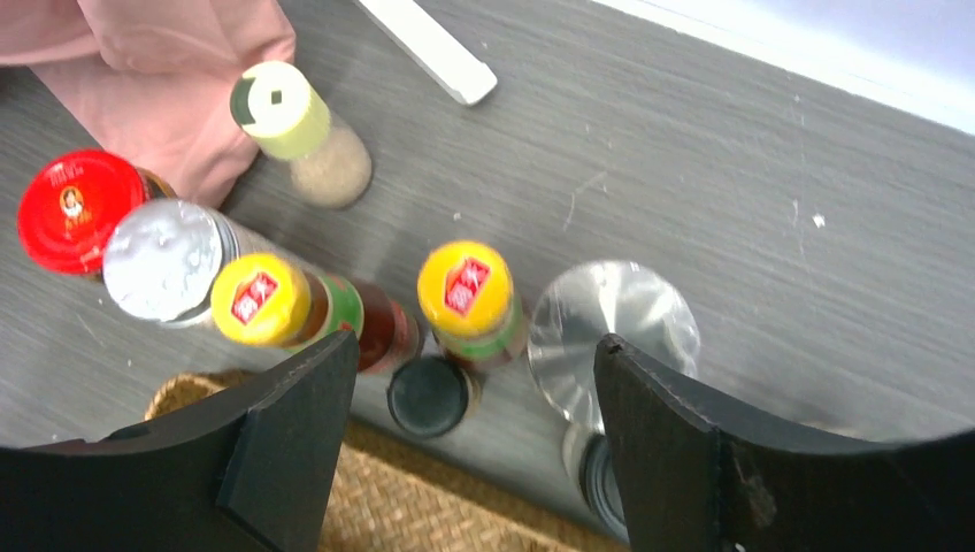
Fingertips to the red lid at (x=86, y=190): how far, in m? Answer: 0.225m
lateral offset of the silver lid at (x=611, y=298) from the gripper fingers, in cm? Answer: 5.5cm to the right
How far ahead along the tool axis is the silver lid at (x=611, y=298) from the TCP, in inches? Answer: 1.6in
